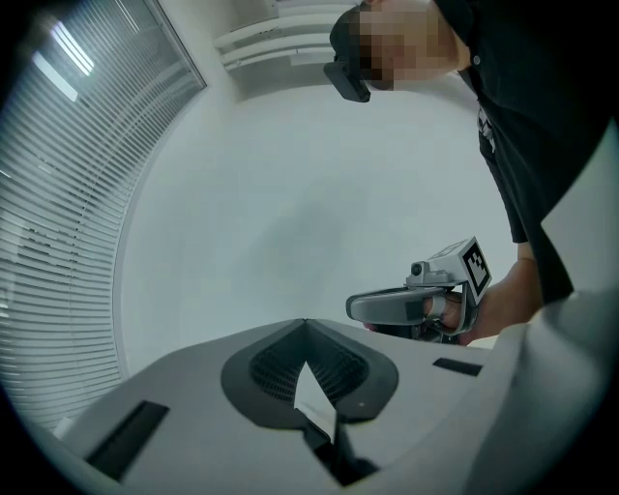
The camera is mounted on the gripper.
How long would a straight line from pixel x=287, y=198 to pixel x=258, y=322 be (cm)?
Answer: 49.9 centimetres.
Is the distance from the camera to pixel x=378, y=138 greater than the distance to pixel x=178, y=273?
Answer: Yes.
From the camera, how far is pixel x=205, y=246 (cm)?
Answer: 57.1 centimetres.
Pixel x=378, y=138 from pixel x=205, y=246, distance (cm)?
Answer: 98.0 centimetres.
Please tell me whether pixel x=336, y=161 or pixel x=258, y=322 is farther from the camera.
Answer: Pixel x=336, y=161.
